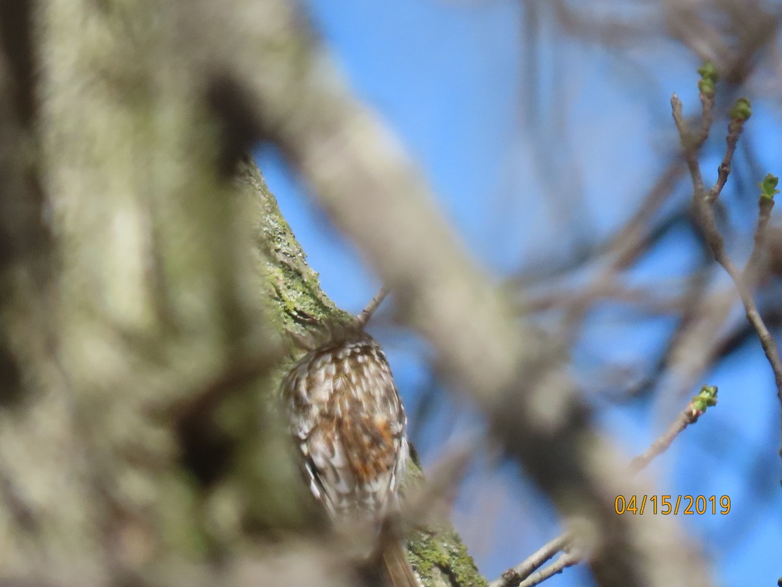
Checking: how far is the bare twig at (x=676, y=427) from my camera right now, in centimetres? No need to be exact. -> 43
